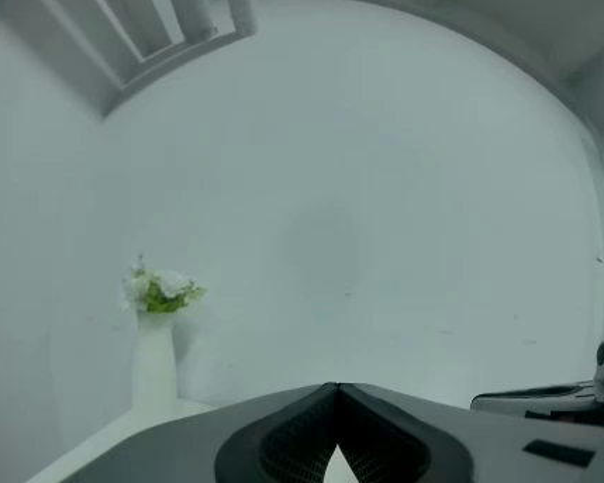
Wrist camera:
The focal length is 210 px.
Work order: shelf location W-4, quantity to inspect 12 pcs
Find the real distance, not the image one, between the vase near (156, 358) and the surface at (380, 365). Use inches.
Best guess: 18.9 inches.

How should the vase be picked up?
Grip it gently around its body and keep it upright so that it doesn't tip or spill its contents.

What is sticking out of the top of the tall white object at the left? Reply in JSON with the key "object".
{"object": "white flowers with green leaves"}

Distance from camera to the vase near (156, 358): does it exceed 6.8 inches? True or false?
True.

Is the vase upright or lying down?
The vase is standing upright.

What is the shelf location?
W-4

